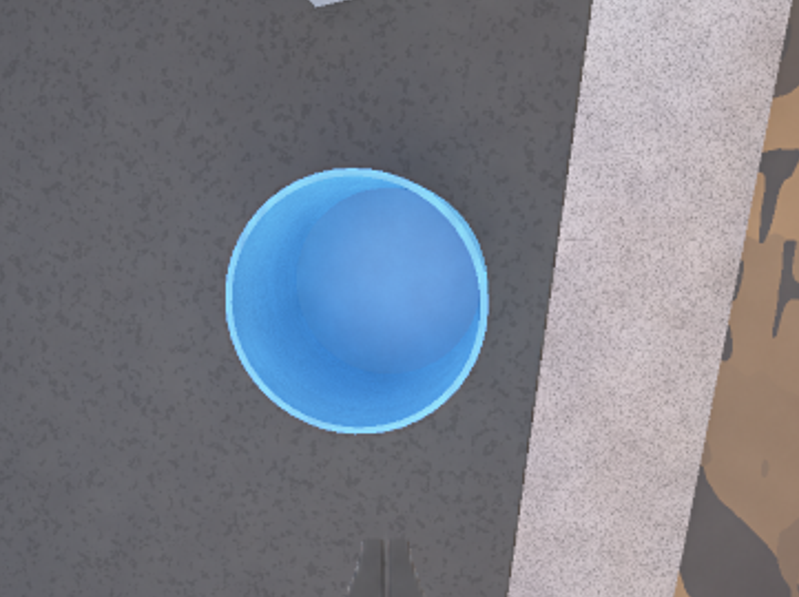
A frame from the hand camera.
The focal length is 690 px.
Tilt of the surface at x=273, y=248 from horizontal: 89 degrees
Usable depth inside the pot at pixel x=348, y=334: 12 centimeters
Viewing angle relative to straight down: 10 degrees
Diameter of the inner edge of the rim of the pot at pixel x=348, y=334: 13 centimeters
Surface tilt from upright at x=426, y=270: 90 degrees
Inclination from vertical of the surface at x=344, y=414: 1 degree
